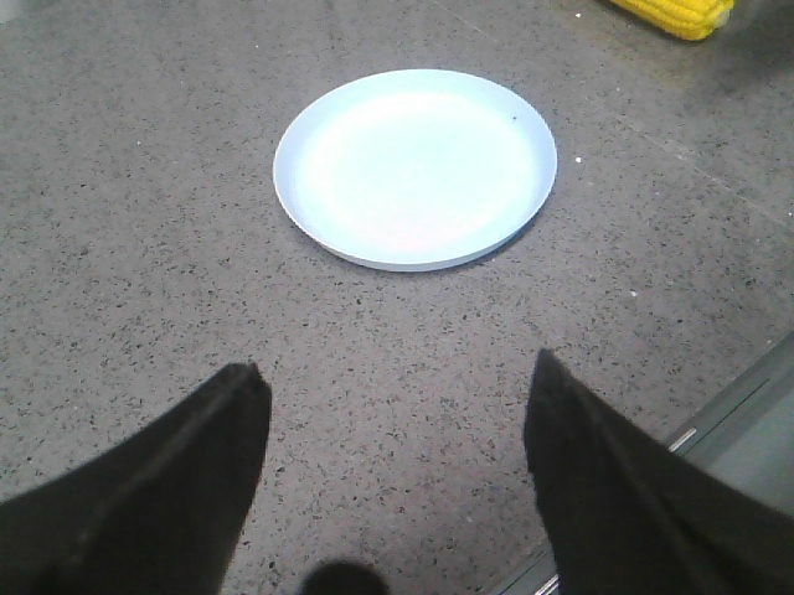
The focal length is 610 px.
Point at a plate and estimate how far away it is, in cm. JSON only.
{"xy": [414, 167], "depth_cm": 41.4}
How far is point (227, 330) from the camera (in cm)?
34.8
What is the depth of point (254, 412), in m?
0.11
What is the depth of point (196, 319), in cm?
35.4
